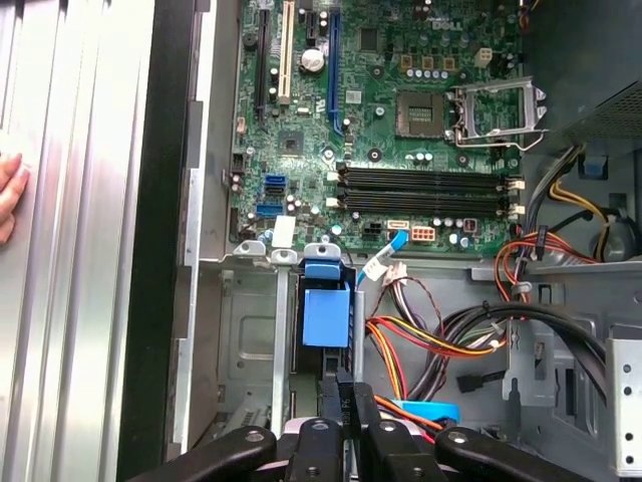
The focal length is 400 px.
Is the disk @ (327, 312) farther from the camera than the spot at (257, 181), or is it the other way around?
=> The spot at (257, 181).
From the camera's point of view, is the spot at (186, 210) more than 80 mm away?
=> Yep.
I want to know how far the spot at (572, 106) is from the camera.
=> 281 mm.
